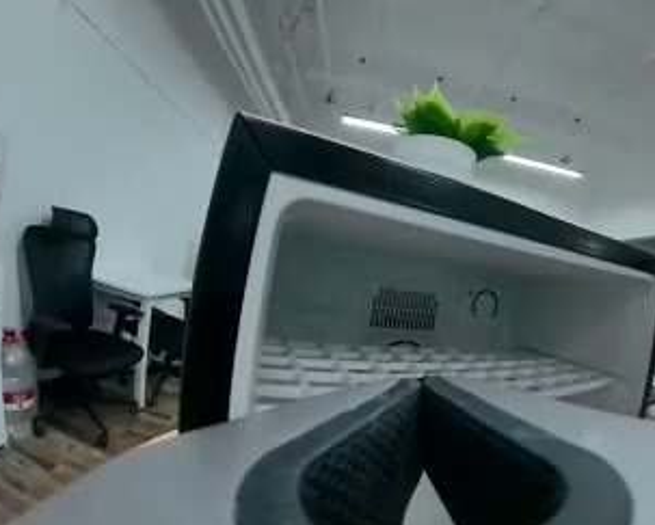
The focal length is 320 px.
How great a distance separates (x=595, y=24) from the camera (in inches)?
75.11

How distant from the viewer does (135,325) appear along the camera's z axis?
2.057m

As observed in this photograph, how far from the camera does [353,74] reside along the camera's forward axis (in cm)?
405.1

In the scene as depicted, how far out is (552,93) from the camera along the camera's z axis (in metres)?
3.200

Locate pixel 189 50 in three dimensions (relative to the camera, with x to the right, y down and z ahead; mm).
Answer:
(-1215, -1660, 2375)

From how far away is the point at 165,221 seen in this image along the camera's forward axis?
282.6 centimetres

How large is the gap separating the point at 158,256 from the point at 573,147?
6052 millimetres

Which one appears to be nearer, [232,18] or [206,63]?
[232,18]

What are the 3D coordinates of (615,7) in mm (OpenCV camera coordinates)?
(2384, -2243, 1608)

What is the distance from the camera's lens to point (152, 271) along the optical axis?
275.6 centimetres

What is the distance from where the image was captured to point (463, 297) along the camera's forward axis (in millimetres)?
408

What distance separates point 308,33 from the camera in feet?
10.778

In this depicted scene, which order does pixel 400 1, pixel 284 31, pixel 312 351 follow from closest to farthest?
pixel 312 351 < pixel 400 1 < pixel 284 31

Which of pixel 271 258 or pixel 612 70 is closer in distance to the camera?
pixel 271 258

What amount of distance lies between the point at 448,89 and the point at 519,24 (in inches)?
59.93

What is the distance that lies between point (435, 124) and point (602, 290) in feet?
0.911

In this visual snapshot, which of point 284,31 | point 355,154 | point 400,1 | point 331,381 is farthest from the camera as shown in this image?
point 284,31

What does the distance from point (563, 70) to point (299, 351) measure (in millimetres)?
4247

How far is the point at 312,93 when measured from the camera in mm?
4521

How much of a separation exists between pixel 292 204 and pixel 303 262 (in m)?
0.205

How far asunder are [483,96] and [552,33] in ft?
4.924

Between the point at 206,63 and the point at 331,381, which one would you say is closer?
the point at 331,381

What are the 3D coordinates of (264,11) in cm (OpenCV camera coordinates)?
(-74.7, -241.0, 275.9)
